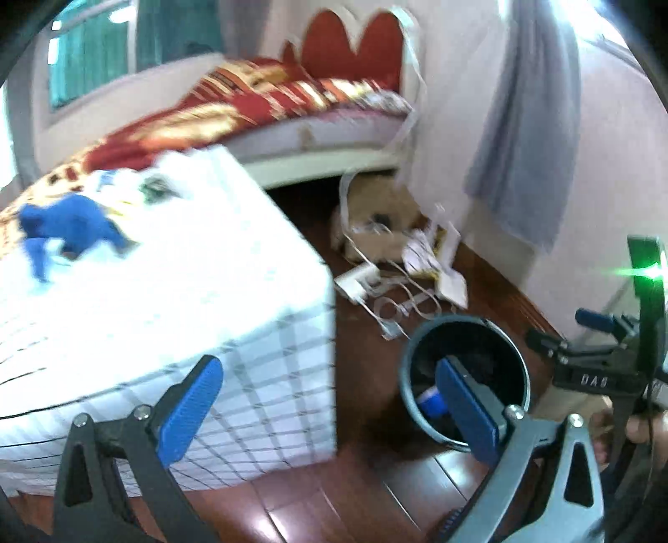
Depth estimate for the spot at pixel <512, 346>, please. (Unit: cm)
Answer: About 35.8 cm from the camera.
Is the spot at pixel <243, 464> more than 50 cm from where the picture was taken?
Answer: No
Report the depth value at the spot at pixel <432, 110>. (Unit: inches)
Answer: It's roughly 28.6 in from the lens.
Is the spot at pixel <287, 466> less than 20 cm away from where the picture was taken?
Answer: No
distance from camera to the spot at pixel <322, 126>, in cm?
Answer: 66.5 cm, roughly.
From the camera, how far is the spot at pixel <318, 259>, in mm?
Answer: I'd estimate 197 mm.
